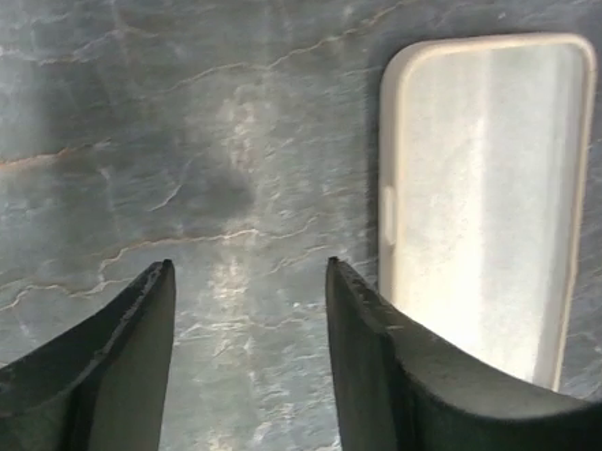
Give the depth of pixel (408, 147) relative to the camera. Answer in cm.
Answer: 19.6 centimetres
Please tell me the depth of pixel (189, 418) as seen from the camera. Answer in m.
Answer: 0.198 metres
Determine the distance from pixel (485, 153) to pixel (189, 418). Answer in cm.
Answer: 13.6 centimetres
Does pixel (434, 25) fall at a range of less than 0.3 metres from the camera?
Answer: yes
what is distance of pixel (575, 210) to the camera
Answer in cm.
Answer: 23.1 centimetres
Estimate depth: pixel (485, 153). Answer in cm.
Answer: 20.8 centimetres
